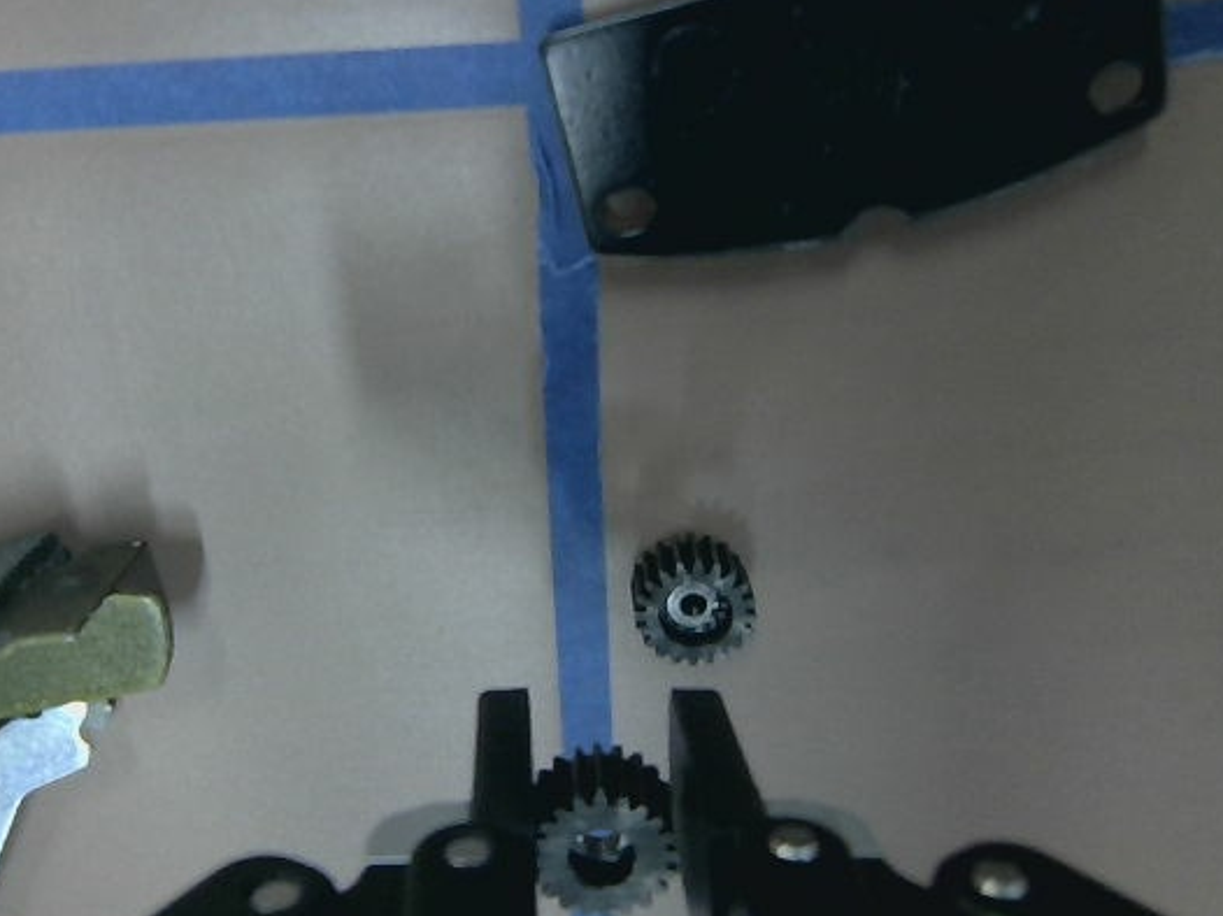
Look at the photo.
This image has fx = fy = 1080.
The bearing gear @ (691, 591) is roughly 2.2 cm across.
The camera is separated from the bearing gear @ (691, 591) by 19.2 cm.
